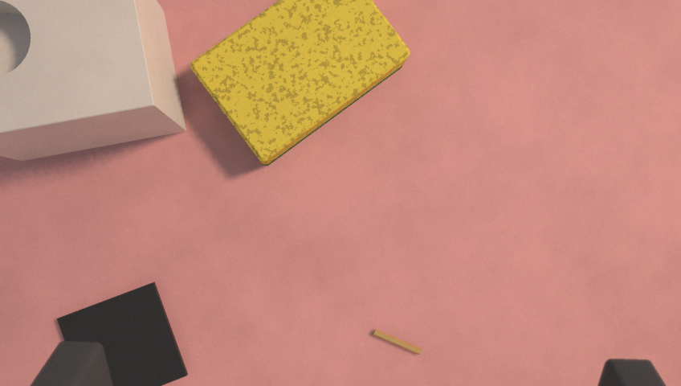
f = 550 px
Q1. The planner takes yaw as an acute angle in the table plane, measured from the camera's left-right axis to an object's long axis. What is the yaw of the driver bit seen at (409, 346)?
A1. approximately 24°

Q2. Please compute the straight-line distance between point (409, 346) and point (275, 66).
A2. approximately 19.2 centimeters

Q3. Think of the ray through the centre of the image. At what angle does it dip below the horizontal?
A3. approximately 85°

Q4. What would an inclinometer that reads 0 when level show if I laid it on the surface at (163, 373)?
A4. approximately 0°

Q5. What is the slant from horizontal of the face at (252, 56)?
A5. approximately 0°

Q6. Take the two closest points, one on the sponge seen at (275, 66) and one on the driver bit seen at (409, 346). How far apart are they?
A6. approximately 12.4 centimeters

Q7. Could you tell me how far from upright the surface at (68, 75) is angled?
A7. approximately 90°

